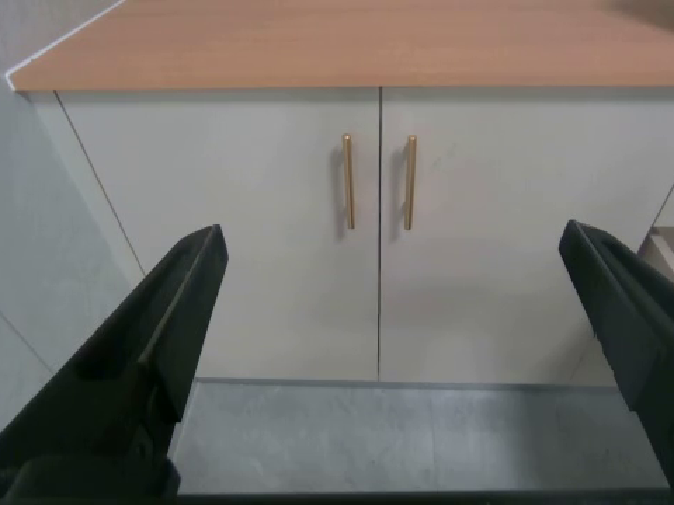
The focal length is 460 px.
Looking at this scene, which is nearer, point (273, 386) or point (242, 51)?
point (242, 51)

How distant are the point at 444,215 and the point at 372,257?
0.135 metres

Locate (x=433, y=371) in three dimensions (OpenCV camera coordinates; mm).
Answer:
(200, 248, 934)

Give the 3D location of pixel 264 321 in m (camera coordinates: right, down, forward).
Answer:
(-0.134, 0.131, 0.857)

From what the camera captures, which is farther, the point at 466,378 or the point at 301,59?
the point at 466,378

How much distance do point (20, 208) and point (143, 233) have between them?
0.174 meters

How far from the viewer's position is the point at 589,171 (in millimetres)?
584

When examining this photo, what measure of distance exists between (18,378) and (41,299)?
0.101 metres

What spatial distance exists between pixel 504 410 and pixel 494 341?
260 mm

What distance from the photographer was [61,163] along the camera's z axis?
2.118ft

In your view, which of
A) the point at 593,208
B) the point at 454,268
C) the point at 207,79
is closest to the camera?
the point at 207,79

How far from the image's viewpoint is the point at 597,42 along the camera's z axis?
23.89 inches

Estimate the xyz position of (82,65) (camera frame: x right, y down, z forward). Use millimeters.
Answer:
(-316, -233, 580)

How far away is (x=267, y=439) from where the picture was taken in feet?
3.292

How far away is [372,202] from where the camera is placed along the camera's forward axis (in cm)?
64.9

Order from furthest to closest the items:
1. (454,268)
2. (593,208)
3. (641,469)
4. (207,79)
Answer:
1. (641,469)
2. (454,268)
3. (593,208)
4. (207,79)

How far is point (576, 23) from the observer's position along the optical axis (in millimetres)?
694

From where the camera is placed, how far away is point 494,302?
0.774m

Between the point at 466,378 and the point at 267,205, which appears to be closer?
the point at 267,205

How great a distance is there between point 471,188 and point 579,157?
142 mm

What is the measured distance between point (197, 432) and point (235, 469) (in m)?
0.128

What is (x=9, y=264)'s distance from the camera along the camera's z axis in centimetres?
56.6

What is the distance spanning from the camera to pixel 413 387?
1.067 metres
